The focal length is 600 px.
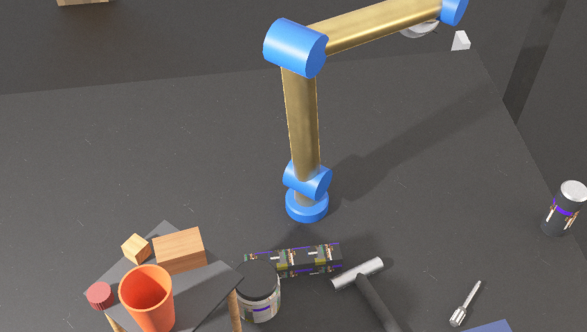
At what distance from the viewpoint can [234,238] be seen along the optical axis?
1.255m

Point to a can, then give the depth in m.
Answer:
(564, 208), 1.179 m

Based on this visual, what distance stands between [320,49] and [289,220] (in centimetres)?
47.7

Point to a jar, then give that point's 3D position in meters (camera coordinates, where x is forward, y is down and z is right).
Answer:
(258, 291), at (1.067, 0.223, -0.062)

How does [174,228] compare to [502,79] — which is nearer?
[174,228]

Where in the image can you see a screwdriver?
(462, 309)

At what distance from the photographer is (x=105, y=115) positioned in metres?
1.483

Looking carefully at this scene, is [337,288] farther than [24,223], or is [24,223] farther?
[24,223]

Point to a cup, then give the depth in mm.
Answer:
(147,294), 854 mm

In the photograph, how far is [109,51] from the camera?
2675 millimetres

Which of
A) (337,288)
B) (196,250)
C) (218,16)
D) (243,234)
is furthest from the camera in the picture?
(218,16)

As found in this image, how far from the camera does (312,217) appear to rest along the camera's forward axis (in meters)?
1.260

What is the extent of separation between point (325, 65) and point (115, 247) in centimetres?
72.4

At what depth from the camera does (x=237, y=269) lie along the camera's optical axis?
1.096m

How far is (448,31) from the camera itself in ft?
9.057

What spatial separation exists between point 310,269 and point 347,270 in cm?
7.9

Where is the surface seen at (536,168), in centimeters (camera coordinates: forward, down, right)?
(137.3, 0.6, 55.5)

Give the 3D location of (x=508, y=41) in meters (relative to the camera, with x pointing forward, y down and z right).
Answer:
(2.712, -0.560, 0.969)

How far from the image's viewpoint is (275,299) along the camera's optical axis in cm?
109.3

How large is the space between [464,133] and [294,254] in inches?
21.54

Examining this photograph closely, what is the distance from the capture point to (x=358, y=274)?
1.170 meters
